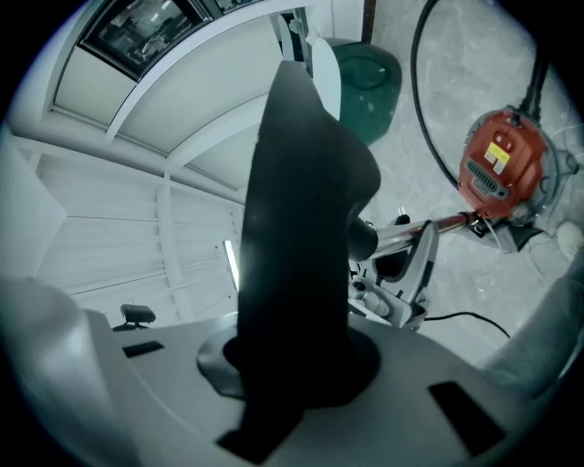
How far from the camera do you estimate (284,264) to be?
2.89 inches

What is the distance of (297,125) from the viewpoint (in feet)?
0.24

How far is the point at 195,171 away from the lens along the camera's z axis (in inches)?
73.88

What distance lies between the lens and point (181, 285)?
1.38 meters

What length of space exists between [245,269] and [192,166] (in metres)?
2.52

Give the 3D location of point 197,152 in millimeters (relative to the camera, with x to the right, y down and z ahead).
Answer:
(-1232, -1062, 1410)

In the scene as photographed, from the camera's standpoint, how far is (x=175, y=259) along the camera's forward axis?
4.715 feet

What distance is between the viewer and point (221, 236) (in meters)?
2.70

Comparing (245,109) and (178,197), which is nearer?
(245,109)

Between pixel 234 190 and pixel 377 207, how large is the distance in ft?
9.55

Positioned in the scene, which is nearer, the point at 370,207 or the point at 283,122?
the point at 283,122

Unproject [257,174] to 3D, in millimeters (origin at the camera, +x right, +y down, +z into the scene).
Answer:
(-20, -35, 74)

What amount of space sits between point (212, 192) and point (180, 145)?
4.161 feet

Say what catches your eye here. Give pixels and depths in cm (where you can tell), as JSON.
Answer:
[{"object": "wand", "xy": [415, 232]}, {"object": "black nozzle", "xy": [306, 211], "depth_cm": 7.4}, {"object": "red vacuum", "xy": [503, 164]}]

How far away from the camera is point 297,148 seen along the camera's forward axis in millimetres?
73

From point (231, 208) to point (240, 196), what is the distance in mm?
385

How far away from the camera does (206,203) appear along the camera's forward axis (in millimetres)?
2450

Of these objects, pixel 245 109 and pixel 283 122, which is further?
pixel 245 109
